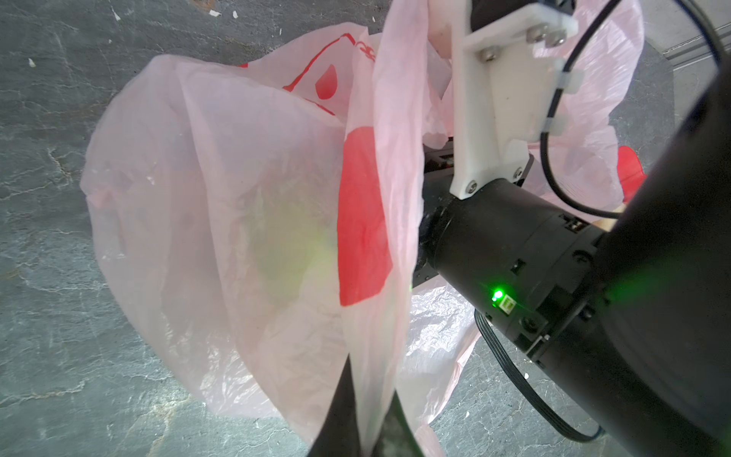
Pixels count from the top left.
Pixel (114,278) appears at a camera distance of 0.160 m.
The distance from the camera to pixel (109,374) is 0.158 m.
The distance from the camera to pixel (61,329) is 0.151 m.
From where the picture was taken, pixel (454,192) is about 0.112 m away.
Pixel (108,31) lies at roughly 0.166 m from the camera.
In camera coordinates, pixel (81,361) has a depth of 0.154 m.
